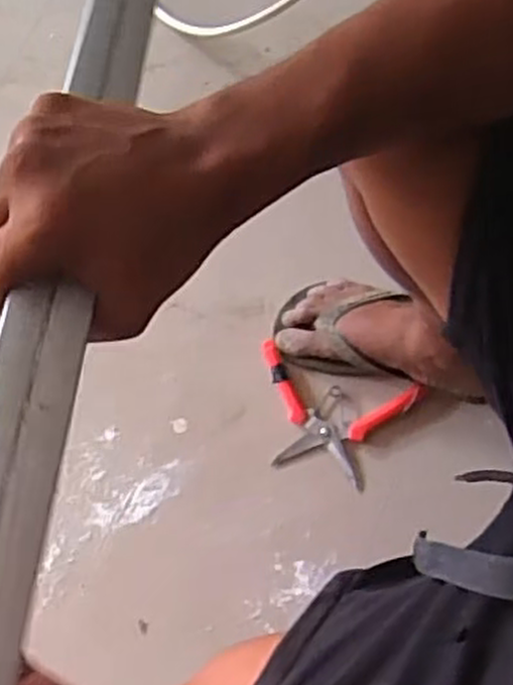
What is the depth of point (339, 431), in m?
0.813
